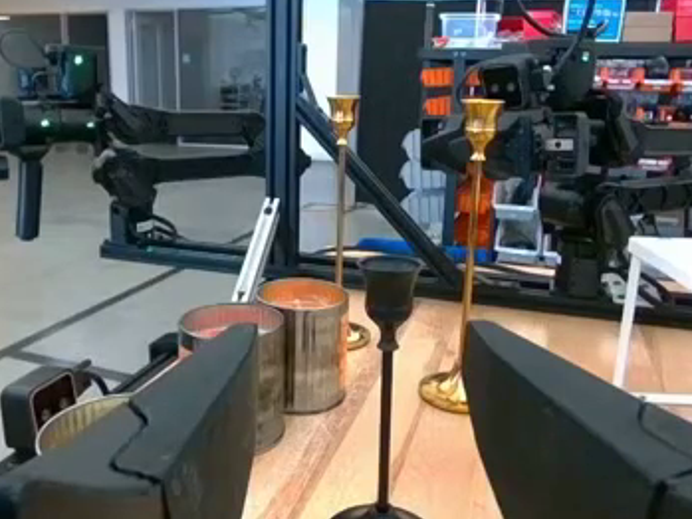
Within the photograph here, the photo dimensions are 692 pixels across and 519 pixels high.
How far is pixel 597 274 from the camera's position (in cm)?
73.9

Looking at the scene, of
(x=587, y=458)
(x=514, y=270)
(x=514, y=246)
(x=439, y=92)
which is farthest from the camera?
(x=439, y=92)

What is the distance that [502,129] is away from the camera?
586 millimetres

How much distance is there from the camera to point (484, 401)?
9.8cm

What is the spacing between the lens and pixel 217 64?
4937mm

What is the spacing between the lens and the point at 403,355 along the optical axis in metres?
0.623

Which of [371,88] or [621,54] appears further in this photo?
[371,88]

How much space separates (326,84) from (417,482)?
4.786m

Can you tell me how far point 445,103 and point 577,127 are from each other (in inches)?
95.02

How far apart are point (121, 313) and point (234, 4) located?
9.762 feet

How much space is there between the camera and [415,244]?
789 millimetres

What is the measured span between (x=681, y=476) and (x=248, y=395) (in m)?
0.054

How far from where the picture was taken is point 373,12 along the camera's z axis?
468.0 cm

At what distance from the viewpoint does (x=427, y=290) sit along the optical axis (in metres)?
0.790

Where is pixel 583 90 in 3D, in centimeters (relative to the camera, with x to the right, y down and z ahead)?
(23.6, -16.9, 65.5)

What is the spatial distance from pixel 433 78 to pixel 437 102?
0.117m

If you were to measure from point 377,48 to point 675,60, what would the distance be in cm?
278.8

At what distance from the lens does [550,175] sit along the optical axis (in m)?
0.597

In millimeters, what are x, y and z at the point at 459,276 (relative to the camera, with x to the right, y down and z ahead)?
(133, 20, 783)

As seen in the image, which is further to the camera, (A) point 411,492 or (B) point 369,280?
(A) point 411,492

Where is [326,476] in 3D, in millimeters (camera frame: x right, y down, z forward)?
(-14, 143, 428)

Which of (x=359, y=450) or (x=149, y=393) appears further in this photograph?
(x=359, y=450)

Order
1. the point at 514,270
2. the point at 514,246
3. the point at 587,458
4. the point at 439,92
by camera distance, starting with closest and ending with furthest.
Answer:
the point at 587,458, the point at 514,270, the point at 514,246, the point at 439,92
